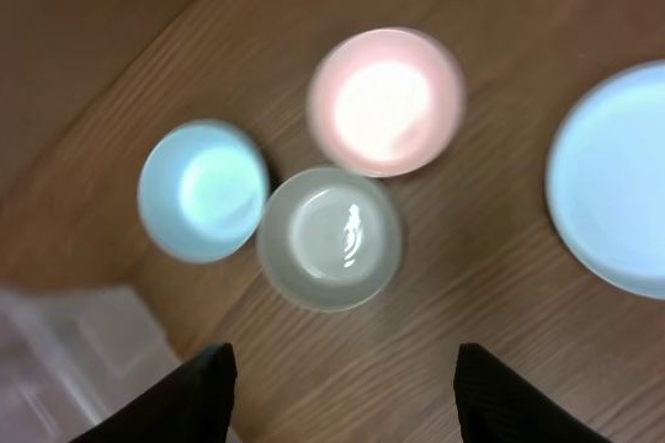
fingertip plane to the pink bowl seen at (386, 92): 0.31 meters
the small blue bowl seen at (202, 182) approach depth from the gripper tips: 0.30 meters
fingertip-to-pink bowl seen at (386, 92) lateral offset: right by 0.04 meters
required lateral move for the small blue bowl seen at (202, 182): left
